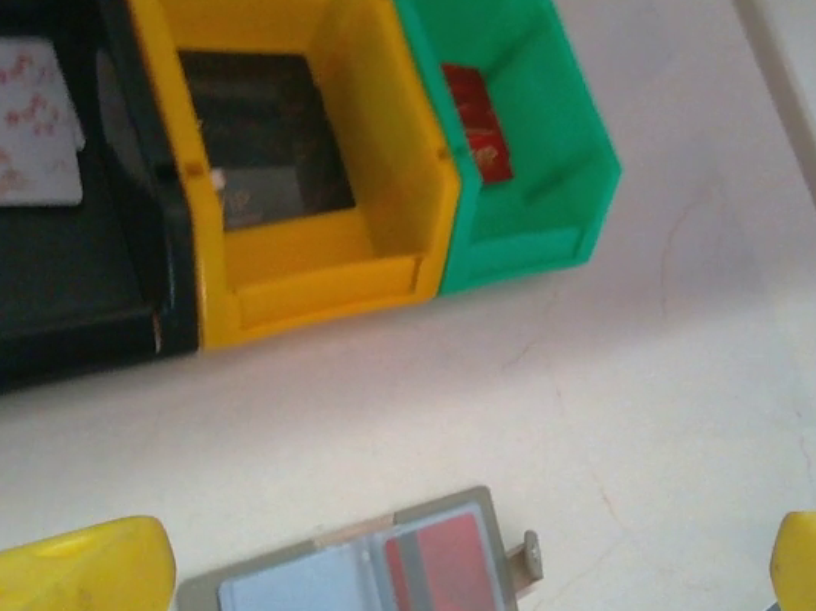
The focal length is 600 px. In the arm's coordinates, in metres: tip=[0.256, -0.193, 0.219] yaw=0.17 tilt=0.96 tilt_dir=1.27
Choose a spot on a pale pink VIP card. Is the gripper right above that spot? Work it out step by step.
Pale pink VIP card: at (26, 138)
Where the gripper would land: (212, 553)
Offset right in the image: about -0.101 m
Offset up in the image: about 0.164 m
Image right, in the arm's axes = (cos(yaw), sin(yaw)) = (cos(0.17), sin(0.17)) = (0.986, 0.169)
Image up, in the arm's axes = (-sin(yaw), cos(yaw)) = (-0.169, 0.986)
Move = offset right * image right + offset up * image up = -0.101 * (0.986, 0.169) + 0.164 * (-0.169, 0.986) = (-0.127, 0.145) m
Goal = tip + move = (0.256, -0.193) + (-0.127, 0.145) = (0.129, -0.048) m
Distance to move = sqrt((-0.127)^2 + 0.145^2) = 0.193 m
Lined up (within 0.02 m)? 0.193 >= 0.02, so no
